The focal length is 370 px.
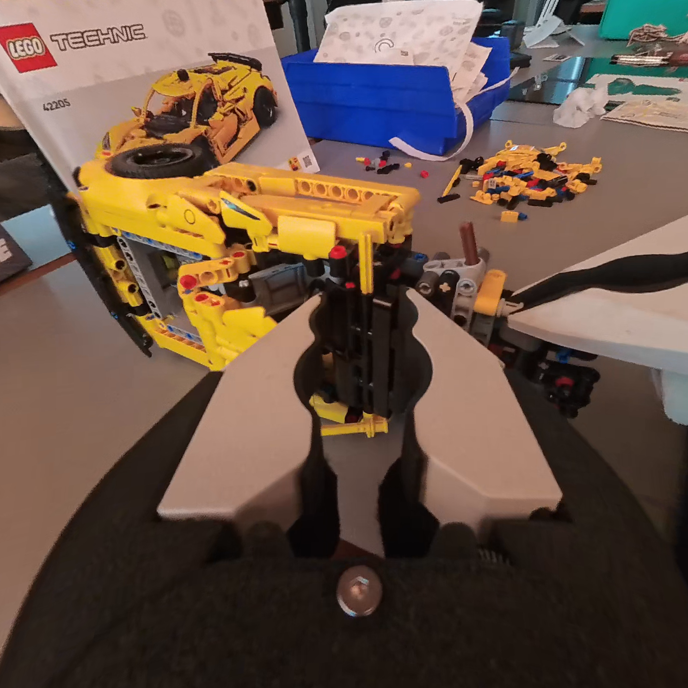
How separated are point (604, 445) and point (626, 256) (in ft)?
0.383

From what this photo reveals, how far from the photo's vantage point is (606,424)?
0.193 meters

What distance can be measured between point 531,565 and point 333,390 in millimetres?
120

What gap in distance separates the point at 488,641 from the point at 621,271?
4.67 inches

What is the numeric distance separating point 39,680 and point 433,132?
0.545 metres

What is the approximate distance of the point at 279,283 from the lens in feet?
0.501

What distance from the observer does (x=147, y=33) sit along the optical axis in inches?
12.59

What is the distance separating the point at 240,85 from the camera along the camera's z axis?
0.394 m

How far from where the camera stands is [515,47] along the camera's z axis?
1.007m

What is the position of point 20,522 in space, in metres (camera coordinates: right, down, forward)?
(-0.159, 0.088, 0.199)

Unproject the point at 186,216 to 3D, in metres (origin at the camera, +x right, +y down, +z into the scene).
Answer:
(-0.065, -0.054, 0.158)

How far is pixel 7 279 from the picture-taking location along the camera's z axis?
0.371 meters

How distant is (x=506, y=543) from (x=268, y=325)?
0.115 meters

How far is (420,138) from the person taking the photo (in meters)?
0.481

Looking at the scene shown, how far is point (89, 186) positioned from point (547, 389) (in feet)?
0.751

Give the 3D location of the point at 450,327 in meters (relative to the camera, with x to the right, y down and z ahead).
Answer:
(0.032, -0.005, 0.108)

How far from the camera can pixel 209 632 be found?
4.8 centimetres

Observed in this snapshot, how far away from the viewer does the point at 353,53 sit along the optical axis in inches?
21.39
